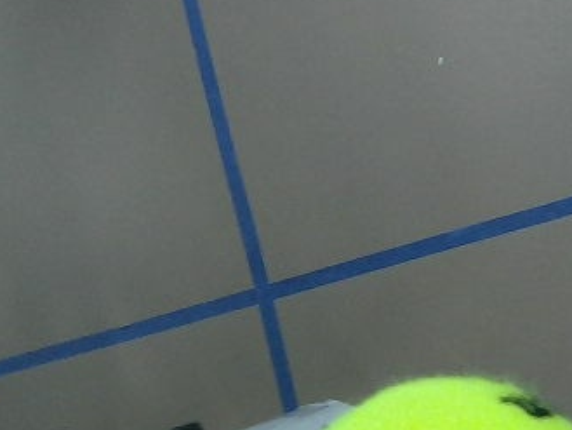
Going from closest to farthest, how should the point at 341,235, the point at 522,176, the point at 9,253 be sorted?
the point at 522,176
the point at 341,235
the point at 9,253

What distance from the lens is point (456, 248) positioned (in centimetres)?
46.1

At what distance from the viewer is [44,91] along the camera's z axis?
562 millimetres

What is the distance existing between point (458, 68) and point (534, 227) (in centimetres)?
10.5

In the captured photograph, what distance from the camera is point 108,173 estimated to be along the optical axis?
540 millimetres

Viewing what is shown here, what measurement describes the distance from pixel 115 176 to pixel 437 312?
227 millimetres

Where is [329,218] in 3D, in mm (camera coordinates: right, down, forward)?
(26, 2, 488)

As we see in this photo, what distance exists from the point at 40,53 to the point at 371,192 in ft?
0.831

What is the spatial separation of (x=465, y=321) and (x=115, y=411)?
0.737 feet

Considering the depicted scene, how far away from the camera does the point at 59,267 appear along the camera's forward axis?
0.545 m

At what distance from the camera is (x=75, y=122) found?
55.2cm

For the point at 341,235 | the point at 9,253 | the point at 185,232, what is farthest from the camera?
the point at 9,253

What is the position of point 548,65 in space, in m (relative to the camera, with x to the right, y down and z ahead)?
(0.153, -0.087, 0.452)

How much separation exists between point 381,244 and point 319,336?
2.60 inches

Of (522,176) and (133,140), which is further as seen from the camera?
(133,140)

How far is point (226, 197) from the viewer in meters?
0.512

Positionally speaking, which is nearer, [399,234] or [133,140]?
[399,234]

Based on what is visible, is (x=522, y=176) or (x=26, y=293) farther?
(x=26, y=293)

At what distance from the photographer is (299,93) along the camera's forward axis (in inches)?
19.75

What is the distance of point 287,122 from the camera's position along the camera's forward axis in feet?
1.649

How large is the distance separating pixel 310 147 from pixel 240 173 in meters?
0.048

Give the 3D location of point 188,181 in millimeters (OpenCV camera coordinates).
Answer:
(-61, -21, 521)

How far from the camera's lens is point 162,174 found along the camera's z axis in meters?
0.527
